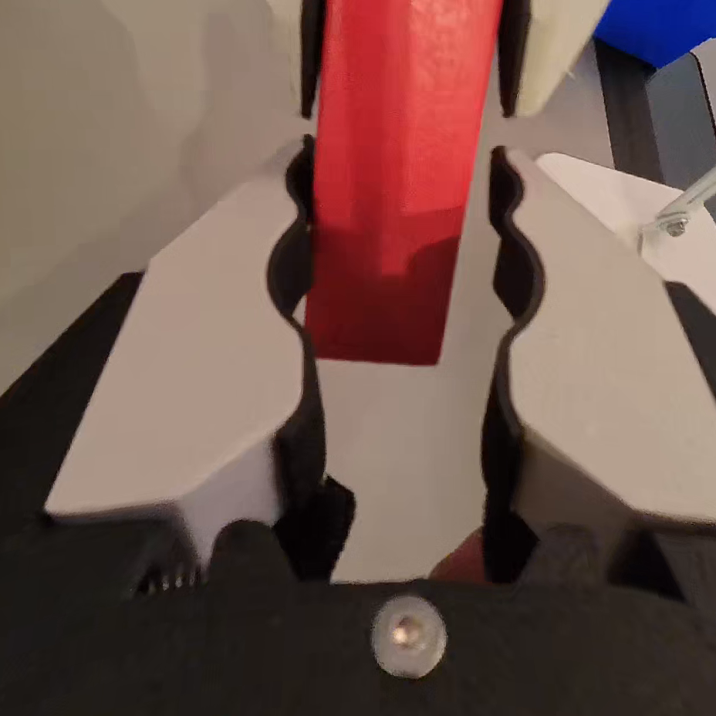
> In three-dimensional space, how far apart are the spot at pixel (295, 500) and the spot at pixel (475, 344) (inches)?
About 10.5 in
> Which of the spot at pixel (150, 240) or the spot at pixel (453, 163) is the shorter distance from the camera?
The spot at pixel (453, 163)
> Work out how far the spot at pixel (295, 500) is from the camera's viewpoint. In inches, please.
About 3.3 in
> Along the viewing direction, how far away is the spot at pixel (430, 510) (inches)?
About 12.3 in
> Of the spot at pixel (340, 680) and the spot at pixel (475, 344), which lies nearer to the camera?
The spot at pixel (340, 680)
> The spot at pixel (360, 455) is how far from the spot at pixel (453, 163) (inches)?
About 8.4 in
